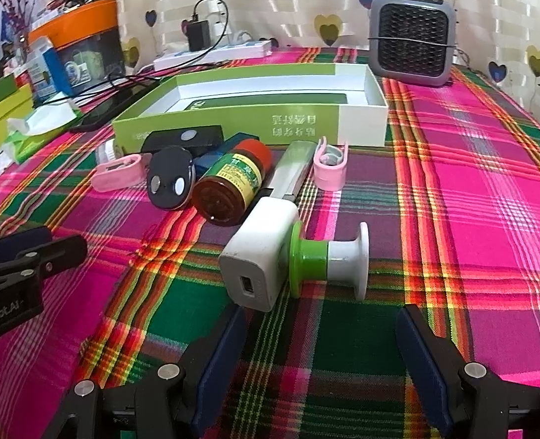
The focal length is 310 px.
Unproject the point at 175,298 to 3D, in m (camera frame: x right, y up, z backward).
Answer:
(-0.046, -0.037, -0.140)

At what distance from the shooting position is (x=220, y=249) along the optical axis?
6.32 inches

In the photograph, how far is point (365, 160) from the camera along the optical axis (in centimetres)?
21.3

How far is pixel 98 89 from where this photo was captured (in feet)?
1.94

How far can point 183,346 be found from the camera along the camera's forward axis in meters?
0.12

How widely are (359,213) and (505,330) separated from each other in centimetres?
10.3

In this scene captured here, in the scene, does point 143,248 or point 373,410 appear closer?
point 373,410

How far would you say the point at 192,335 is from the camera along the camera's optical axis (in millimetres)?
123

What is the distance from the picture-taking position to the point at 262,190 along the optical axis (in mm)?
181

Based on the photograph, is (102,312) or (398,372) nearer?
(398,372)

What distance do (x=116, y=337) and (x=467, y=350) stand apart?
15.7cm

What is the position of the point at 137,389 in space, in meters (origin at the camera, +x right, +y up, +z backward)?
(-0.037, -0.044, -0.067)

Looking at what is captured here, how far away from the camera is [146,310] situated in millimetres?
135

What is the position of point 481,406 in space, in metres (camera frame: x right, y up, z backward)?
(0.048, -0.045, -0.049)

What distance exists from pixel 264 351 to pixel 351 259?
5.1 centimetres

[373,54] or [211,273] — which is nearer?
[211,273]

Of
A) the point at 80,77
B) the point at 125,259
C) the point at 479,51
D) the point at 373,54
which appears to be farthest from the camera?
the point at 80,77

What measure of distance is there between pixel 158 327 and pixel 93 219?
0.12m

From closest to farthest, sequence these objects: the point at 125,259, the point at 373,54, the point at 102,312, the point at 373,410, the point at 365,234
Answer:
the point at 373,410 < the point at 365,234 < the point at 102,312 < the point at 125,259 < the point at 373,54

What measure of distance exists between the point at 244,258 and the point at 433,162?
6.74 inches

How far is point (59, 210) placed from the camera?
0.714 feet

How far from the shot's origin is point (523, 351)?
89 millimetres

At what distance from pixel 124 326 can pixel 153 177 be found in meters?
0.10
